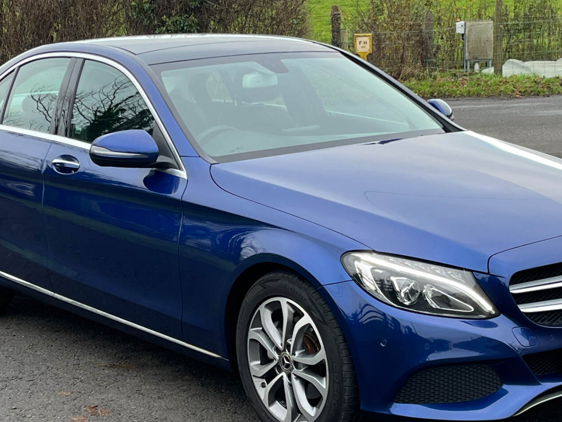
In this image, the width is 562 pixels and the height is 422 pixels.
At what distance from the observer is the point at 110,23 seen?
19567 millimetres

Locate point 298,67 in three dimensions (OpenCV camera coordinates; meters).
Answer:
(0.10, -0.78, 5.20)

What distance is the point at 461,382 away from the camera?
346cm

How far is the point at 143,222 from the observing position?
14.6 feet

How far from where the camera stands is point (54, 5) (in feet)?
63.4

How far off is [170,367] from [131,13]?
612 inches

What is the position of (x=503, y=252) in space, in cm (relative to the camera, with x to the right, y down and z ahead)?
(81, 15, 347)

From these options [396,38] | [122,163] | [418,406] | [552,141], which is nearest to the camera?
[418,406]

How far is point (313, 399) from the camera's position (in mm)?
3837

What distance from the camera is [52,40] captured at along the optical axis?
19.3 metres

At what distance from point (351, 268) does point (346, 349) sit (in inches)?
12.0

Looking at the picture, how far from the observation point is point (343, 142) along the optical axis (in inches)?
183

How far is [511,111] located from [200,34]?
34.6 feet

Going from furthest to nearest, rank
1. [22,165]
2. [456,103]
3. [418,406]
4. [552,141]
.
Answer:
[456,103] > [552,141] > [22,165] > [418,406]

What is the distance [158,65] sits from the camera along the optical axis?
4854 millimetres

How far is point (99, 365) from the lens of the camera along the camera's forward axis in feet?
16.7

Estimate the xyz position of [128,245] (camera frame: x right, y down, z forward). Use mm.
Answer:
(-723, 163, 4555)

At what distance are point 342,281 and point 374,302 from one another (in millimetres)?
150

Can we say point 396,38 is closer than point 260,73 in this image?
No

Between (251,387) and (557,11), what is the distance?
19.1 metres

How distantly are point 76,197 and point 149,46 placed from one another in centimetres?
91

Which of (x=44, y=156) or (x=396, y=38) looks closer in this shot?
(x=44, y=156)

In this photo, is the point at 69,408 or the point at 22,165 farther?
the point at 22,165
